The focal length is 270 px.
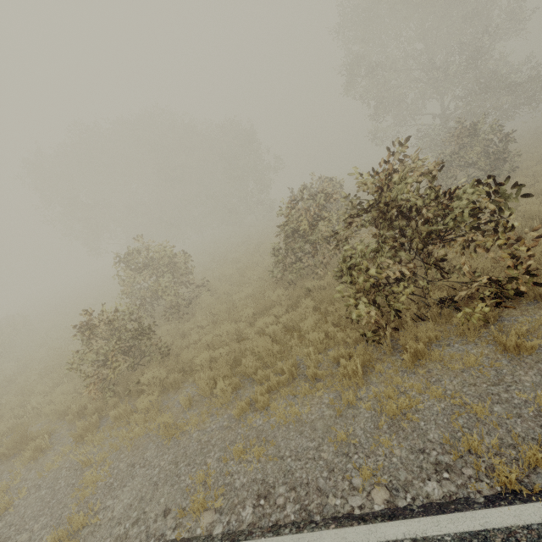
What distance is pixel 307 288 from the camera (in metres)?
9.22

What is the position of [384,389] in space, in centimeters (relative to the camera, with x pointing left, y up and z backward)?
(-188, -198, -450)

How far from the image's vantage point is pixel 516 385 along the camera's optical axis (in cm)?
393

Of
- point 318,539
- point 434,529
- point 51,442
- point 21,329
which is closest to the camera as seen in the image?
point 434,529

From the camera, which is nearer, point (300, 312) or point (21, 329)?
point (300, 312)

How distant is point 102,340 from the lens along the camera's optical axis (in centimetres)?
762

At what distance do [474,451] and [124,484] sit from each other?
551 centimetres

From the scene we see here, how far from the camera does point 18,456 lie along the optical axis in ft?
21.9

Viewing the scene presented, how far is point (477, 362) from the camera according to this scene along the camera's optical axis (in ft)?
14.8

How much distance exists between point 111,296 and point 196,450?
1842 cm

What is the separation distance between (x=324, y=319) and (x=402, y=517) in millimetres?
5115

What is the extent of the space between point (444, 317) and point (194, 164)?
103 feet

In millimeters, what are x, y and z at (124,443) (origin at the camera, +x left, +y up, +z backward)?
(3066, -3617, -5688)

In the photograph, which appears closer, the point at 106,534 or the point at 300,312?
the point at 106,534

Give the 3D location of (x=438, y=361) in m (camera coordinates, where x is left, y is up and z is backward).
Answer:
(-2.98, -1.60, -4.82)

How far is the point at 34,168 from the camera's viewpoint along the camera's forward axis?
3123 cm

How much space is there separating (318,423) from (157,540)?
2.72 metres

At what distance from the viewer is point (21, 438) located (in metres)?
6.63

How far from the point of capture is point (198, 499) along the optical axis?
3.81 metres

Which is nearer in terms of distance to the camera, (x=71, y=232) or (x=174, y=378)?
(x=174, y=378)

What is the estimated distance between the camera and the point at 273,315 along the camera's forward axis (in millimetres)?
8883

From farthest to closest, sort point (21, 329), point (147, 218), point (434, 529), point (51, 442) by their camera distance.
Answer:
point (147, 218) > point (21, 329) > point (51, 442) > point (434, 529)
